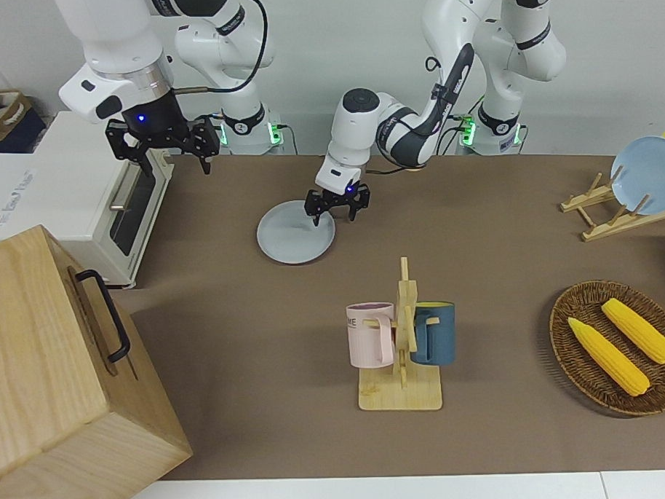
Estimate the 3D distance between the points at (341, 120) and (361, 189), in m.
0.228
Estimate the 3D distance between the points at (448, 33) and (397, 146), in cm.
22.4
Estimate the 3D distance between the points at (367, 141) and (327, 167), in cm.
10.0
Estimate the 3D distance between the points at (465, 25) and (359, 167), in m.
0.332
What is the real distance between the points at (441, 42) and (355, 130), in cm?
22.7
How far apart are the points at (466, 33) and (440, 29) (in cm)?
5.0
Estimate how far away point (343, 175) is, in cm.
90.1
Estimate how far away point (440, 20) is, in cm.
82.0
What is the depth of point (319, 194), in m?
0.992
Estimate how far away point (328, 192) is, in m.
0.980
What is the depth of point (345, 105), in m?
0.825
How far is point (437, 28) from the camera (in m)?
0.825
